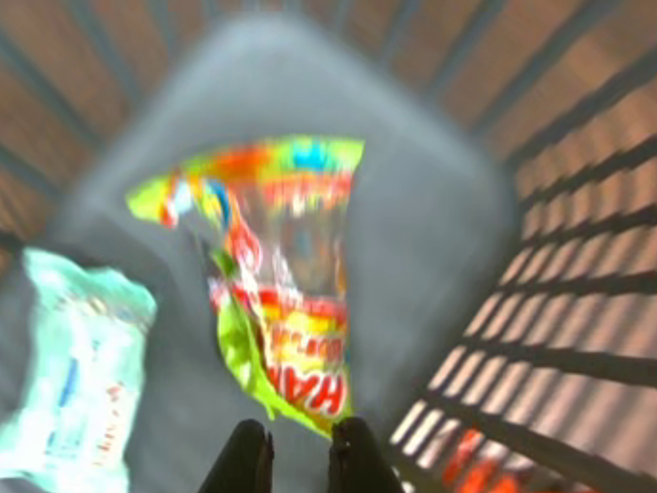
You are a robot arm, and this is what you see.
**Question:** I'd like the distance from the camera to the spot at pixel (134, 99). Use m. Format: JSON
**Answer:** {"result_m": 0.340}

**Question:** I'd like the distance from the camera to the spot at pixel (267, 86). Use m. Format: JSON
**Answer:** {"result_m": 0.386}

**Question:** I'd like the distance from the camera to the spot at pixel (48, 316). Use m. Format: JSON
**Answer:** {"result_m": 0.307}

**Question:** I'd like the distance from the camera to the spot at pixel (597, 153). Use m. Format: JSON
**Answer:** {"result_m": 0.289}

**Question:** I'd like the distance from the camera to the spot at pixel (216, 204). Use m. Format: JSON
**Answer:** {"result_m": 0.306}

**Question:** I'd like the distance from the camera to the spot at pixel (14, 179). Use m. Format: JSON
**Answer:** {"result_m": 0.290}

